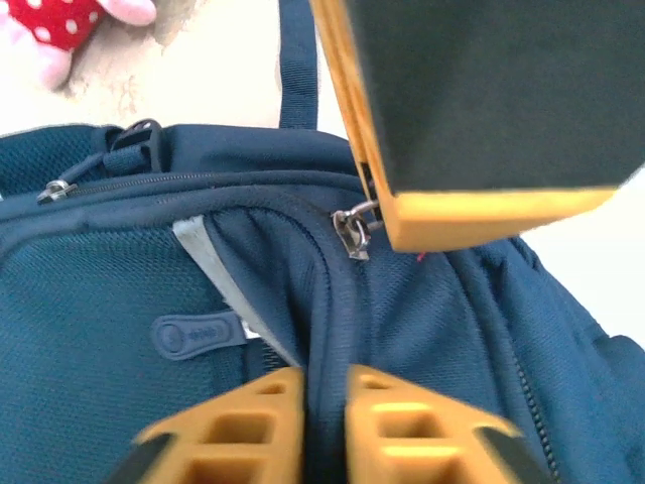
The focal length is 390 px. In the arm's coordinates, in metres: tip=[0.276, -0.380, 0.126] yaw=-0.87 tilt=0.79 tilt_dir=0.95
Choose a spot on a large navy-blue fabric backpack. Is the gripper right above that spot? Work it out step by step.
Large navy-blue fabric backpack: pixel (182, 227)
Spot straight below the gripper: (321, 382)
Offset right in the image ≈ -0.037 m
Offset up in the image ≈ 0.039 m
Image right, in the arm's axes = (cos(yaw), sin(yaw)) = (cos(-0.87), sin(-0.87)) = (0.645, -0.764)
Image up, in the arm's axes = (-sin(yaw), cos(yaw)) = (0.764, 0.645)
Move = offset right · image right + offset up · image up = -0.037 · (0.645, -0.764) + 0.039 · (0.764, 0.645) = (0.006, 0.053) m
Target = tip + move = (0.276, -0.380) + (0.006, 0.053) = (0.282, -0.327) m
Length of the move = √(0.006² + 0.053²) = 0.053 m
Lined up (within 0.02 m)? 0.053 ≥ 0.02, so no
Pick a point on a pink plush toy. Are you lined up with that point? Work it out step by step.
Pink plush toy: pixel (43, 30)
Spot straight below the gripper: (321, 382)
Offset right in the image ≈ -0.210 m
Offset up in the image ≈ 0.216 m
Image right, in the arm's axes = (cos(yaw), sin(yaw)) = (cos(-0.87), sin(-0.87)) = (0.645, -0.764)
Image up, in the arm's axes = (-sin(yaw), cos(yaw)) = (0.764, 0.645)
Move = offset right · image right + offset up · image up = -0.210 · (0.645, -0.764) + 0.216 · (0.764, 0.645) = (0.030, 0.300) m
Target = tip + move = (0.276, -0.380) + (0.030, 0.300) = (0.306, -0.080) m
Length of the move = √(0.030² + 0.300²) = 0.301 m
Lined up (within 0.02 m)? 0.301 ≥ 0.02, so no
